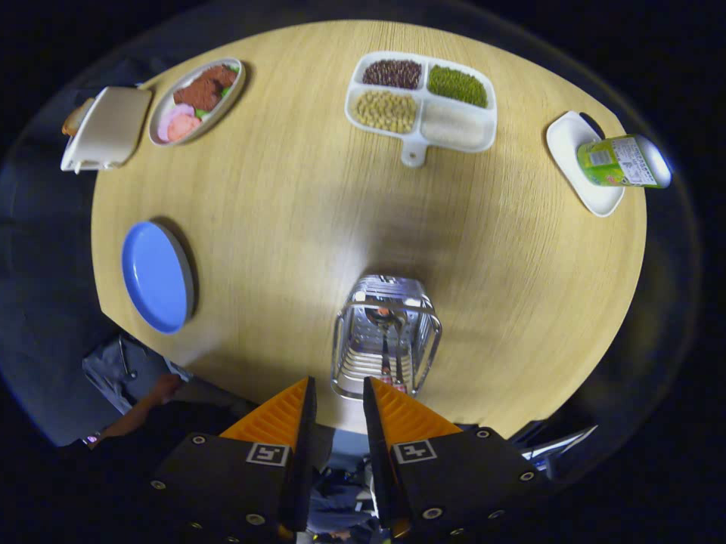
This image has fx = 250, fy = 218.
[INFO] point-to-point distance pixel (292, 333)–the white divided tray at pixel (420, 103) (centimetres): 35
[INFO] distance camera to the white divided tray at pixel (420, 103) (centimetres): 19
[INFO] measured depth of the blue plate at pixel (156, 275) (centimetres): 32
